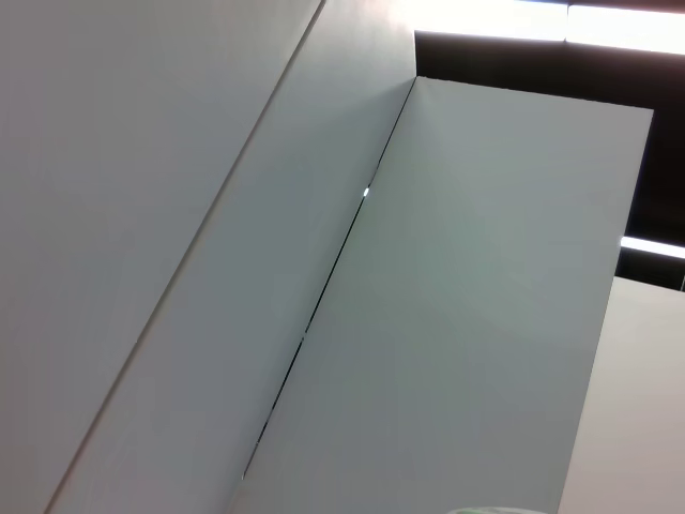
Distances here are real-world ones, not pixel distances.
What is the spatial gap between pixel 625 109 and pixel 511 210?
0.855ft

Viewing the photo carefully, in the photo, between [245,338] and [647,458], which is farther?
[647,458]

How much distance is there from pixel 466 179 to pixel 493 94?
18.0 centimetres

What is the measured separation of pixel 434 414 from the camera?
0.89 meters

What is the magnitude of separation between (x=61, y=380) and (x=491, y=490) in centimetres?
56.3

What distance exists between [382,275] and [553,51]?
7.765ft

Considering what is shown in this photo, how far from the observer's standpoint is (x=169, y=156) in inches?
21.31

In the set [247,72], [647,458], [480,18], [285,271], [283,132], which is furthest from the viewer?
[480,18]

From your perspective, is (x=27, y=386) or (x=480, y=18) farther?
(x=480, y=18)

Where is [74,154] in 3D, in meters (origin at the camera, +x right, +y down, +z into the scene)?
(-0.177, -0.071, 0.445)

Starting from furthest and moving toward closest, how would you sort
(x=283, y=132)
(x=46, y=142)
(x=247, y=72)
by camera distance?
1. (x=283, y=132)
2. (x=247, y=72)
3. (x=46, y=142)

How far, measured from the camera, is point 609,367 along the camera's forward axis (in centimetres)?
263.8

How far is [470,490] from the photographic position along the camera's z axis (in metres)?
0.83

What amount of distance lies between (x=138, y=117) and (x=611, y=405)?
2502 mm

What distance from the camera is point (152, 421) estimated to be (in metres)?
0.62

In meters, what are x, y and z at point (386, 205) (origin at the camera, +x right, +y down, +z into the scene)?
(0.084, -0.089, 1.064)

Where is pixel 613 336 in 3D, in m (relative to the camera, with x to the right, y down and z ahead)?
(1.142, 0.318, 2.697)

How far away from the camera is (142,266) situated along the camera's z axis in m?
0.54

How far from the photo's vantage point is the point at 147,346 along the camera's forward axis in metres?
0.58

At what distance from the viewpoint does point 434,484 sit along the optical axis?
845 mm

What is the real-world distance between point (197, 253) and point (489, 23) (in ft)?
8.28

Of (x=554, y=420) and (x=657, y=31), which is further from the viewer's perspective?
(x=657, y=31)

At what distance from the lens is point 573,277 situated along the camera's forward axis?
3.096ft
